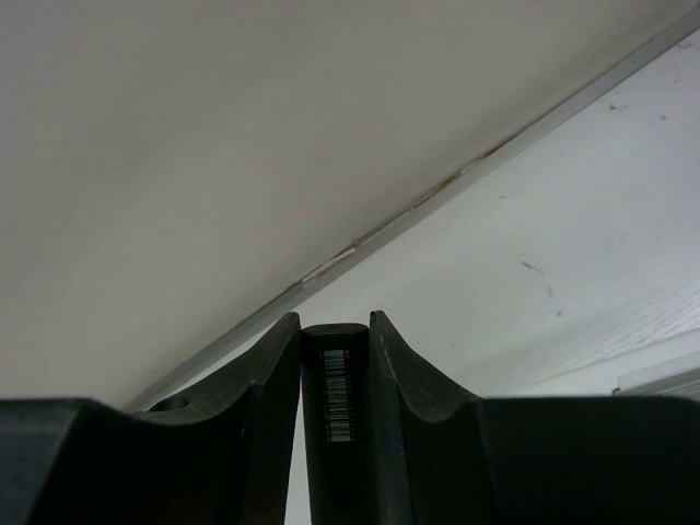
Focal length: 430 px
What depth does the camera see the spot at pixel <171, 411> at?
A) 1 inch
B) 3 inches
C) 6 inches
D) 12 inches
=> B
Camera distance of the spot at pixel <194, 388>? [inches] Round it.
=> 3 inches.
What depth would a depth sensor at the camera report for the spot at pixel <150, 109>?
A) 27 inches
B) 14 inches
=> B
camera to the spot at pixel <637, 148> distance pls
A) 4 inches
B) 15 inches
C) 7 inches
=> B
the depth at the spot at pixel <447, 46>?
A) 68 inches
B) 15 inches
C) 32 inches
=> B
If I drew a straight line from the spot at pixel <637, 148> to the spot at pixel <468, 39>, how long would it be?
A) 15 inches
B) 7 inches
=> B
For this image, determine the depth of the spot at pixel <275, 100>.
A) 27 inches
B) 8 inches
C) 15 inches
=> C
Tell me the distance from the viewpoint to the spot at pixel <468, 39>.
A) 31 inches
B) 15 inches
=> B
